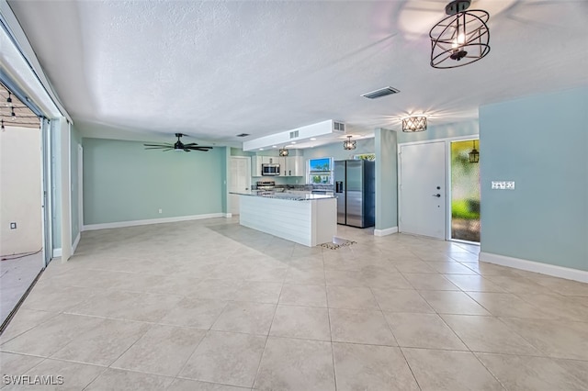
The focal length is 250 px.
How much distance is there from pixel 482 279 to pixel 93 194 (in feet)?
27.4

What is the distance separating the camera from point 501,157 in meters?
3.79

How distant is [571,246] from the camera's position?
3.25m

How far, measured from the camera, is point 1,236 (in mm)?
4543

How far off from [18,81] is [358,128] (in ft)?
17.4

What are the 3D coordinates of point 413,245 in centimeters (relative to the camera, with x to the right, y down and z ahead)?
(231, 96, 489)

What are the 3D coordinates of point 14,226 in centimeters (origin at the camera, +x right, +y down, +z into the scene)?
(-518, 57, 470)

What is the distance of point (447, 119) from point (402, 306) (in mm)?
3871

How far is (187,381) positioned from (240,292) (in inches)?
50.6

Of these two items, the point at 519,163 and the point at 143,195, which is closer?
the point at 519,163

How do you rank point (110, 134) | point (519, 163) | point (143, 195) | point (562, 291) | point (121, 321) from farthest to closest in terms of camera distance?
point (143, 195), point (110, 134), point (519, 163), point (562, 291), point (121, 321)

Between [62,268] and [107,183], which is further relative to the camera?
[107,183]

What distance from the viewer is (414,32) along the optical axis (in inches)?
76.9

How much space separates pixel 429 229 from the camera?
556 cm

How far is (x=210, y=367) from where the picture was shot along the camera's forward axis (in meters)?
1.72

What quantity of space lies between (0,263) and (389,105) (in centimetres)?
669

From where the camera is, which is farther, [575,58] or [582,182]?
[582,182]

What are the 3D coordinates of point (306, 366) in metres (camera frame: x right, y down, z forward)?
(0.08, 1.16, 1.73)

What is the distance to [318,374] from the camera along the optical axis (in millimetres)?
1650

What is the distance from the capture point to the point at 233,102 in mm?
3715

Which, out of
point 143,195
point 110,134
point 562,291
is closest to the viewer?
point 562,291

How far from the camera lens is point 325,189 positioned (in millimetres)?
8414

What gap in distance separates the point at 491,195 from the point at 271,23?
4.00m
